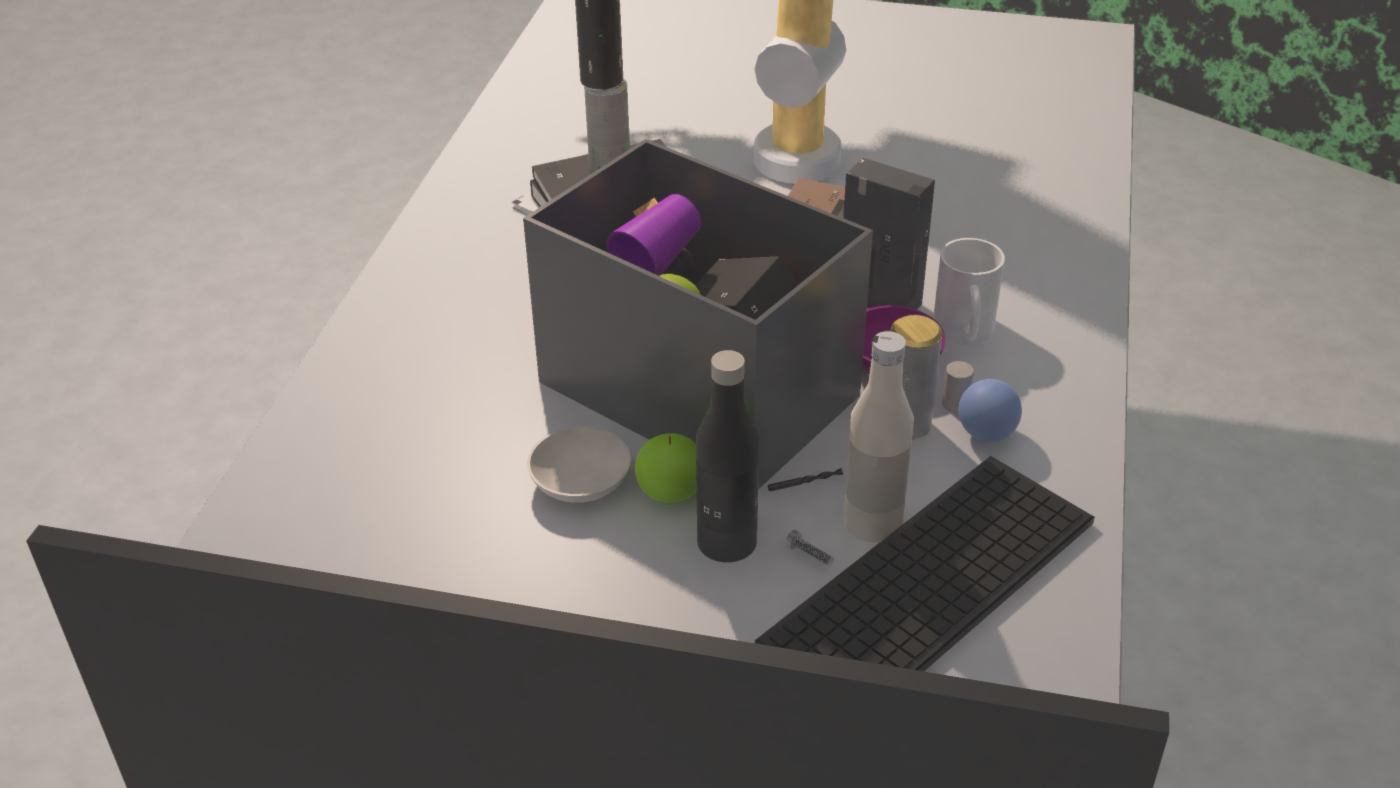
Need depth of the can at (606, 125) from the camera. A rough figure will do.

The camera is 1.9 m from the can at (606, 125).

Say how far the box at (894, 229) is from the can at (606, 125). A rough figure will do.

Looks like 0.4 m.

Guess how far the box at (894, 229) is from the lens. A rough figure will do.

Around 1.8 m.

